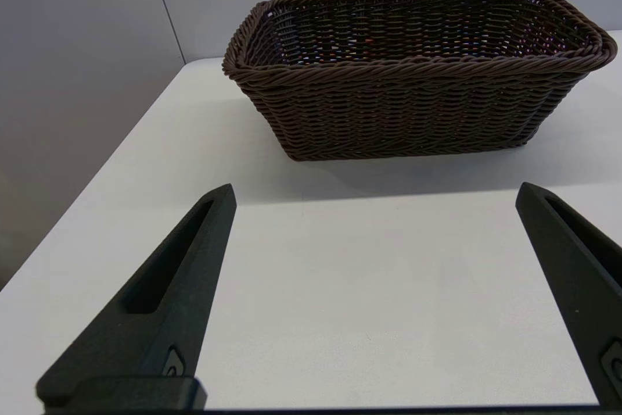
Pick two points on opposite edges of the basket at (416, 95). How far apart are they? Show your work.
True size ≈ 25.7 cm
Opposite edges: (230, 79), (582, 79)
Size in pixels = 582 - 230 = 352 px
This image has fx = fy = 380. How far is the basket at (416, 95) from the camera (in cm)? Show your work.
Distance from the camera = focal length * true size / size in pixels = 380 * 25.7 / 352 = 27.7 cm
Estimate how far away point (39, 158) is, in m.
0.695
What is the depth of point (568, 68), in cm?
26.2
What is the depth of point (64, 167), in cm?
71.0
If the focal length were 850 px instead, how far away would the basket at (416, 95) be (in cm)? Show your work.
Distance from the camera = focal length * true size / size in pixels = 850 * 25.7 / 352 = 62.1 cm
